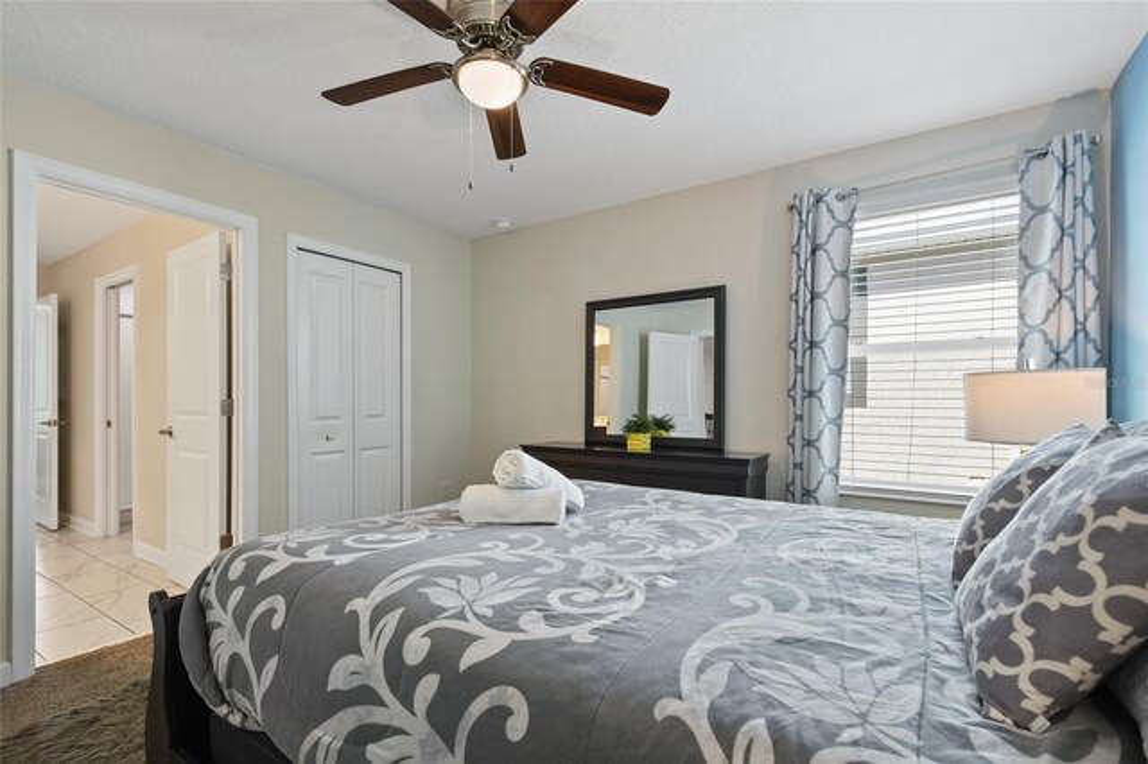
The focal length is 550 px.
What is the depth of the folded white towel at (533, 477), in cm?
185.0
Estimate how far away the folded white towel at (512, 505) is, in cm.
174.3
